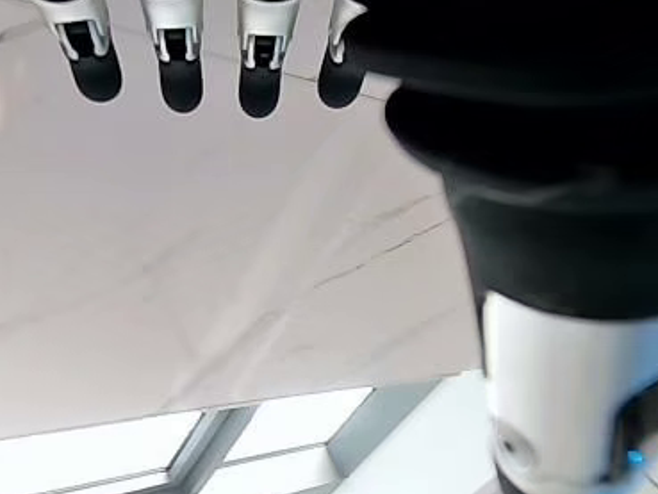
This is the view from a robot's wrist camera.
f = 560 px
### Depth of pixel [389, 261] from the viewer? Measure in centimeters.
112 centimeters

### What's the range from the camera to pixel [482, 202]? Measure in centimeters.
7 centimeters

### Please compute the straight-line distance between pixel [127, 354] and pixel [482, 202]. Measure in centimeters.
101 centimeters

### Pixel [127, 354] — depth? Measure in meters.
0.98 meters

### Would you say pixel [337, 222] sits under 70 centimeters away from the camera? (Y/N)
N

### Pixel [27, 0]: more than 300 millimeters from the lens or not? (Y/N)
Y

